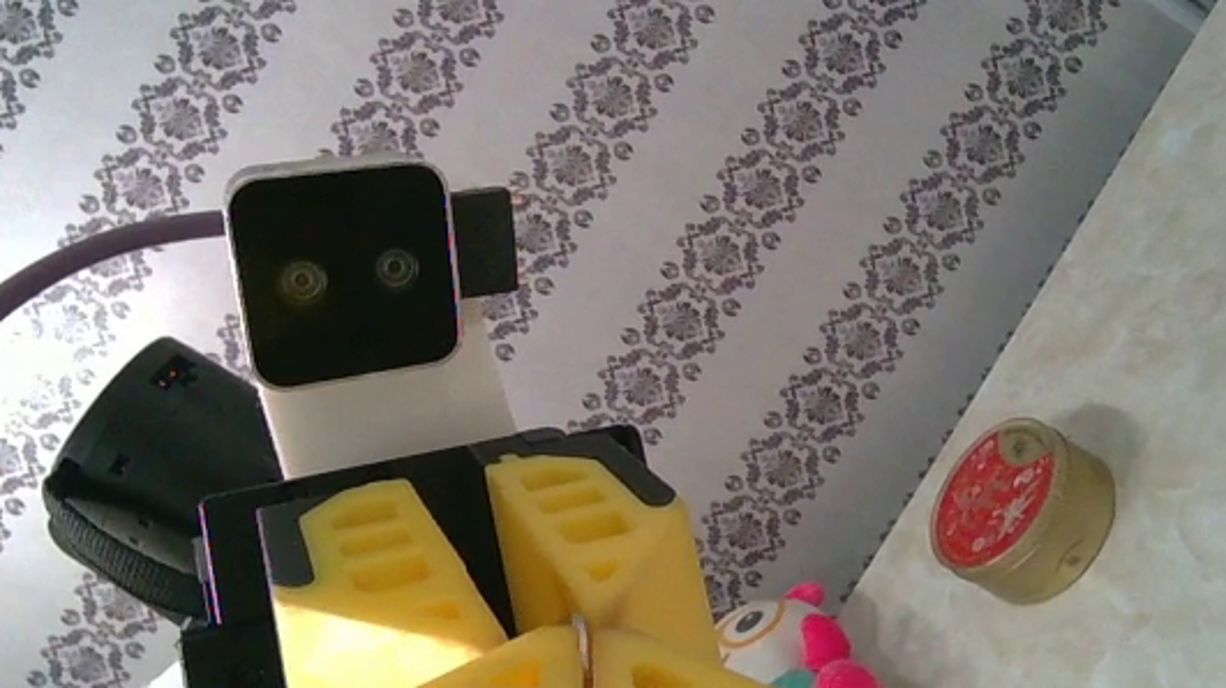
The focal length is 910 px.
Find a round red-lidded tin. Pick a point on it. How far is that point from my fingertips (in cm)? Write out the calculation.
Where the fingertips would meet: pixel (583, 678), depth ≈ 9.3 cm
Round red-lidded tin: pixel (1026, 504), depth ≈ 47.7 cm
Ahead = object depth - fingertip depth = 47.7 - 9.3 = 38.4 cm
Right of the fingertips ≈ 23.6 cm
Down from the fingertips ≈ 5.4 cm
Distance = √(ahead² + right² + down²) = √(38.4² + 23.6² + 5.4²) = 45.4 cm
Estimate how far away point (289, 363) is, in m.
0.184
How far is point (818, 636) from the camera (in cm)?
57.0
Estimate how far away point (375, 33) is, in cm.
67.7
